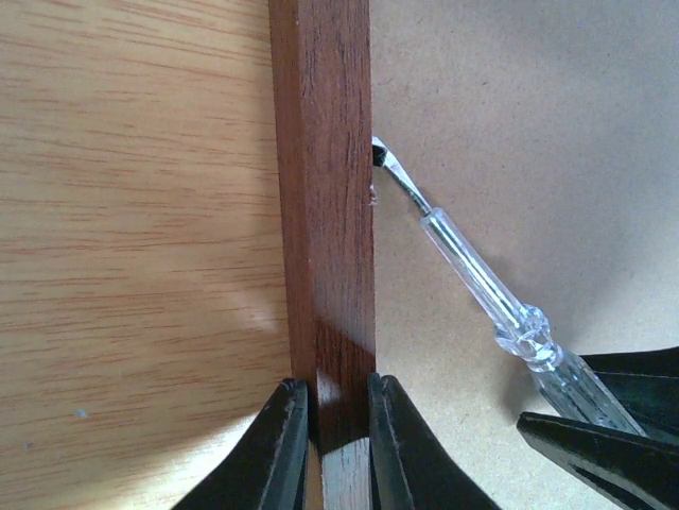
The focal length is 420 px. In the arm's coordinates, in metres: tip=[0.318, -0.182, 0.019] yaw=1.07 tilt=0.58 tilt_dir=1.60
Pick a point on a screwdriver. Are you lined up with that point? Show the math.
Screwdriver: at (564, 379)
Spot straight below the gripper: (338, 399)
Gap right in the image: about 0.059 m
Gap up in the image: about -0.002 m
Image right, in the arm's axes = (cos(yaw), sin(yaw)) = (cos(1.07), sin(1.07)) = (0.480, 0.877)
Image up, in the arm's axes = (-sin(yaw), cos(yaw)) = (-0.877, 0.480)
Move = gap right * image right + gap up * image up = 0.059 * (0.480, 0.877) + (-0.002) * (-0.877, 0.480) = (0.030, 0.051) m
New position = tip + move = (0.318, -0.182) + (0.030, 0.051) = (0.348, -0.131) m
Distance to move = sqrt(0.030^2 + 0.051^2) = 0.059 m
Lined up (within 0.02 m)? 0.059 >= 0.02, so no
